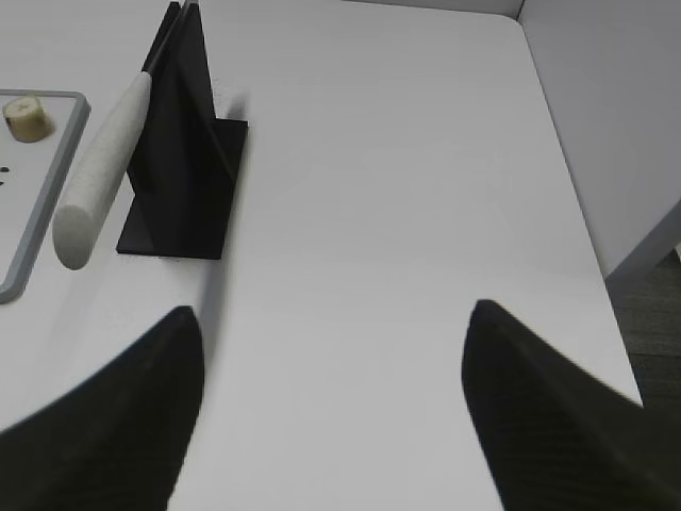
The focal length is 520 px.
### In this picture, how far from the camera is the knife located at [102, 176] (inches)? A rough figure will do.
10in

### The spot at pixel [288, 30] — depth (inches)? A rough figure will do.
23in

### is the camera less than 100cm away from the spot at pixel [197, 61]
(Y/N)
Y

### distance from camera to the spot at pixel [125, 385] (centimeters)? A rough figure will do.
8cm

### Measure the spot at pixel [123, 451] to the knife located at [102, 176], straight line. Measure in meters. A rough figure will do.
0.20m

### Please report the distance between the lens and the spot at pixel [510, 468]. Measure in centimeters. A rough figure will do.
10cm

